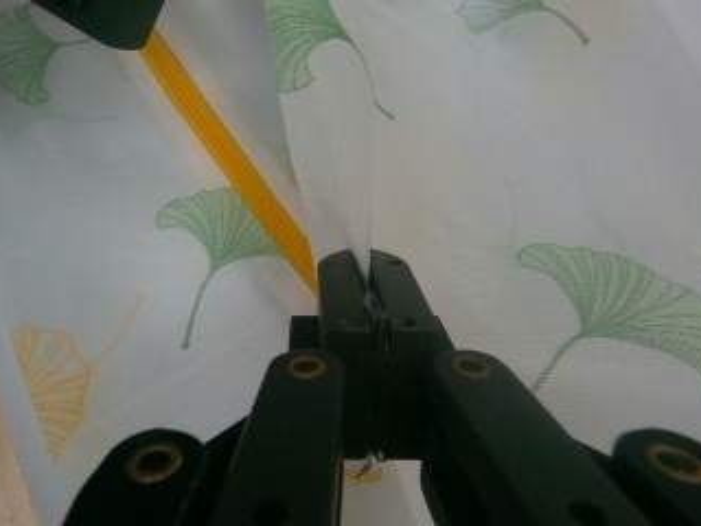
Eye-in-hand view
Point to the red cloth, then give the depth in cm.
The camera can't see the red cloth from here.
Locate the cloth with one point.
(568,141)
